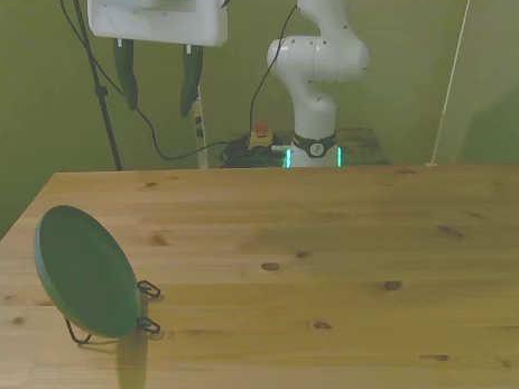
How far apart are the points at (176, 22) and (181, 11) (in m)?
0.015
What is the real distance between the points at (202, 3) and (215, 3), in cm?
1.7
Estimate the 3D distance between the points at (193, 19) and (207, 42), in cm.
3.2
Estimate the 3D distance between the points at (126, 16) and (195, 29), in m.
0.105
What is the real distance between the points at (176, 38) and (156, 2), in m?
0.051
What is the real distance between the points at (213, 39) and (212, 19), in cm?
2.4
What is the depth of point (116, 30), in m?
0.596
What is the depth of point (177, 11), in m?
0.554
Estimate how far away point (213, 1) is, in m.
0.534
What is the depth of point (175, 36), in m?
0.568
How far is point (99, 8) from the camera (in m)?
0.592
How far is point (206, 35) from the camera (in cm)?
55.1
